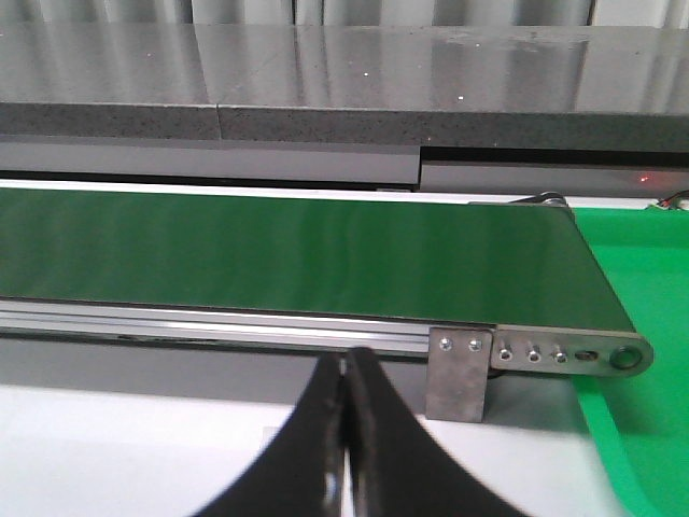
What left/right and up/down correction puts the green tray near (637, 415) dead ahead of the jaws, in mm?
right: 172 and down: 132

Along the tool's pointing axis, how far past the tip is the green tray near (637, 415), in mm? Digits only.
158

